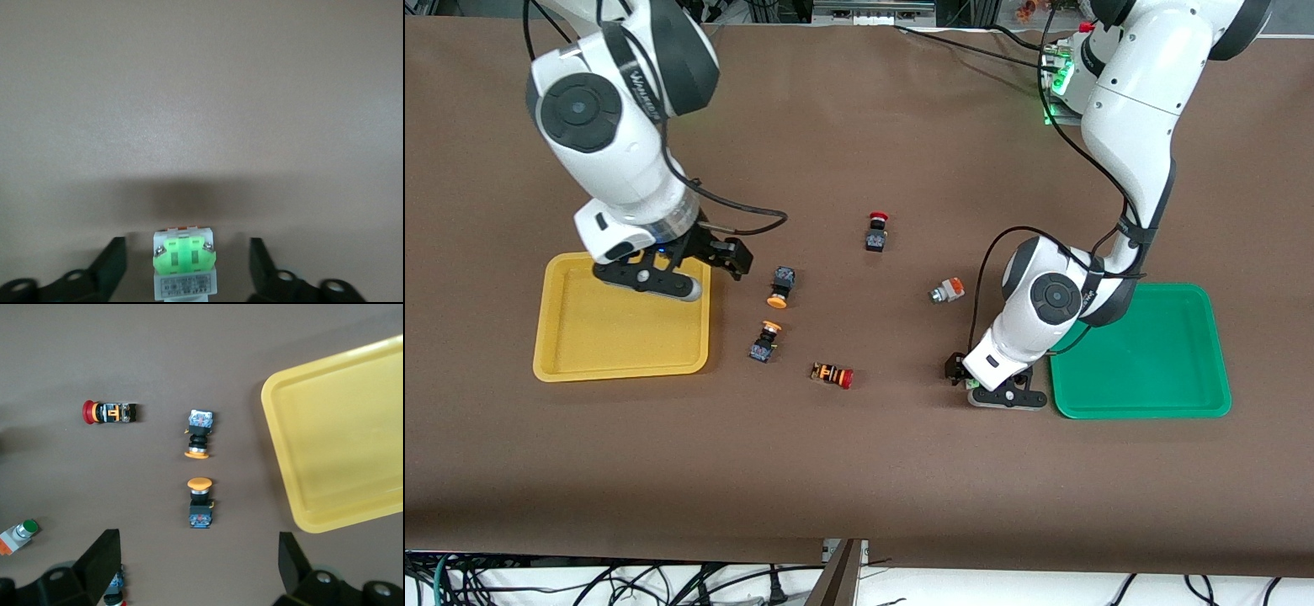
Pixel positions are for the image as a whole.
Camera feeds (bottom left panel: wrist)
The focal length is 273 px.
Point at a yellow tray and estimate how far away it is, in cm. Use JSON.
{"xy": [359, 429], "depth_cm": 43.9}
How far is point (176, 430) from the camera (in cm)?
45.4
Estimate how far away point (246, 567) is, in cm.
48.0
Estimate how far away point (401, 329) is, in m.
0.418
